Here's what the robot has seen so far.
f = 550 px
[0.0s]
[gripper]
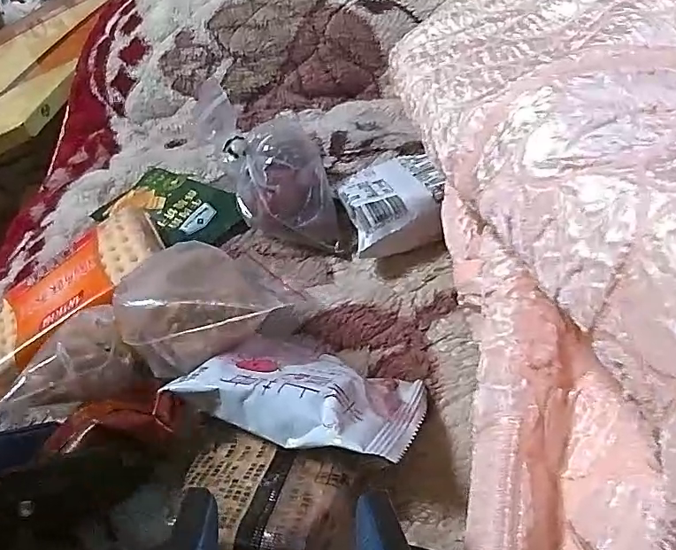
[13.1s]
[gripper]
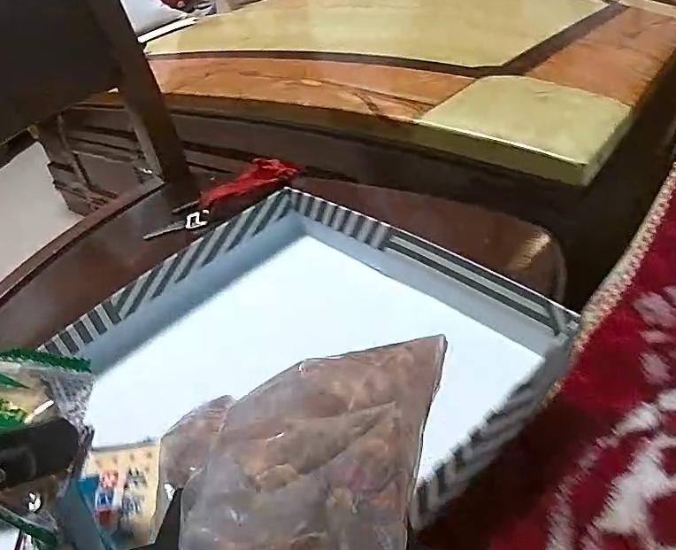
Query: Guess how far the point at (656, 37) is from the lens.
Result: 67.9 centimeters
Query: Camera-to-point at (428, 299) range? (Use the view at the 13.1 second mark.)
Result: 31.2 centimeters
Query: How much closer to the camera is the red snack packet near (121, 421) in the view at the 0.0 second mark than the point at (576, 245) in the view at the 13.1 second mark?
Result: 27.1 centimeters
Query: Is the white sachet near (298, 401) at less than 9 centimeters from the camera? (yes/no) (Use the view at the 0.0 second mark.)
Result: no
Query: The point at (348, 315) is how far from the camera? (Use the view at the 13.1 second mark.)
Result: 31.6 centimeters
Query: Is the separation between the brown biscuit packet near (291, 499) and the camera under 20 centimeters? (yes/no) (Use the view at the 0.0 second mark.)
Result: yes
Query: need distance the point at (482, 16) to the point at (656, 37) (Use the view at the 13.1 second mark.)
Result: 28.0 centimeters
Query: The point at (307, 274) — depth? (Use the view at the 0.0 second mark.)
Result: 24.8 centimeters
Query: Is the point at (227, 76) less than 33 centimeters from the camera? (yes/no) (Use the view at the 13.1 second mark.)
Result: no
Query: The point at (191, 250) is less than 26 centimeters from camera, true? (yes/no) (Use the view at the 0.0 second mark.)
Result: yes
